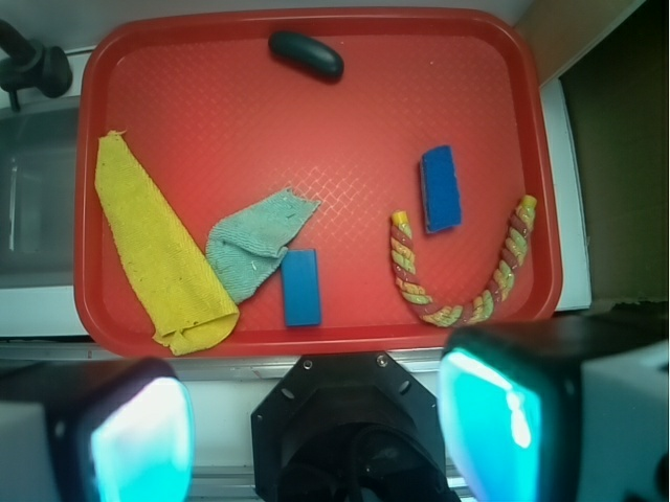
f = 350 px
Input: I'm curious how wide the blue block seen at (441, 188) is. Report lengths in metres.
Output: Roughly 0.031 m
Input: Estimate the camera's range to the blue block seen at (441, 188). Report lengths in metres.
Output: Roughly 0.289 m
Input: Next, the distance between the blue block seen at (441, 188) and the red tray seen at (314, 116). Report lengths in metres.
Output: Roughly 0.129 m
